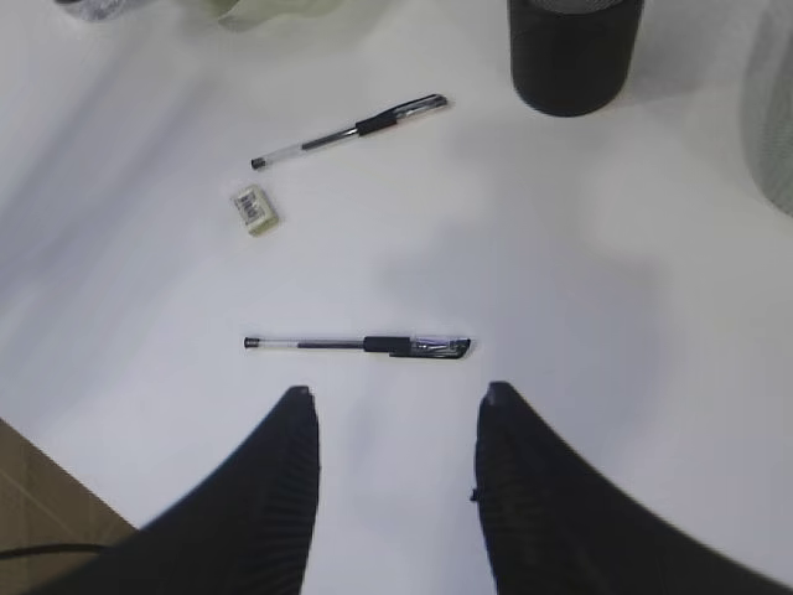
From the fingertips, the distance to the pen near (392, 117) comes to 34.7 cm.
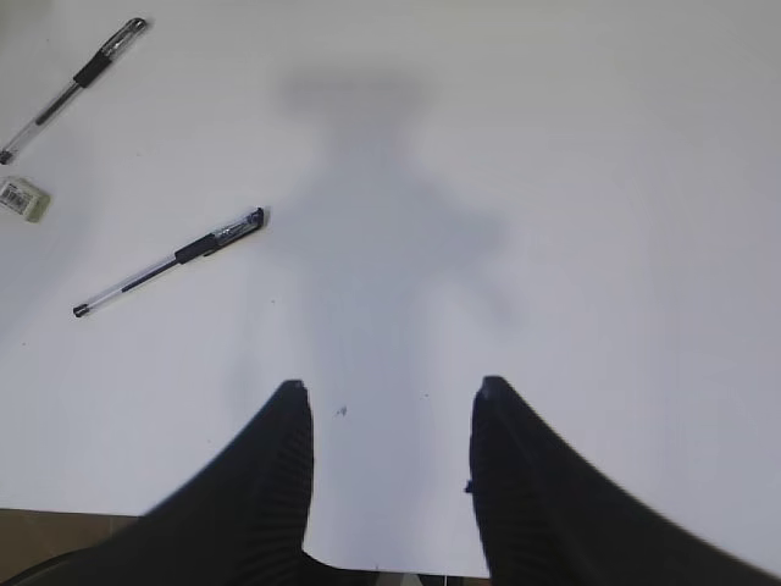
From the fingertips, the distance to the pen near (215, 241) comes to 32.4 cm.
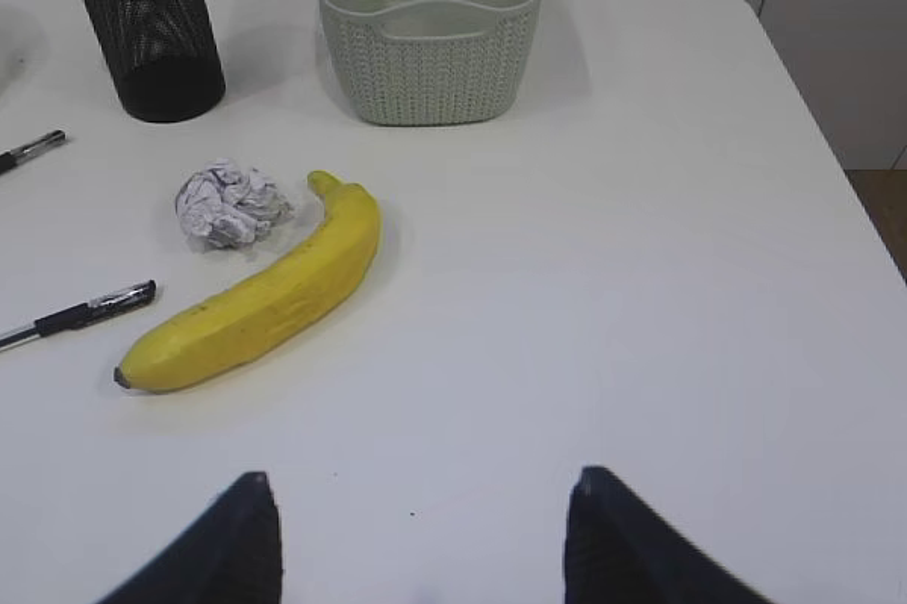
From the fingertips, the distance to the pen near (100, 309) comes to 36.3 cm.
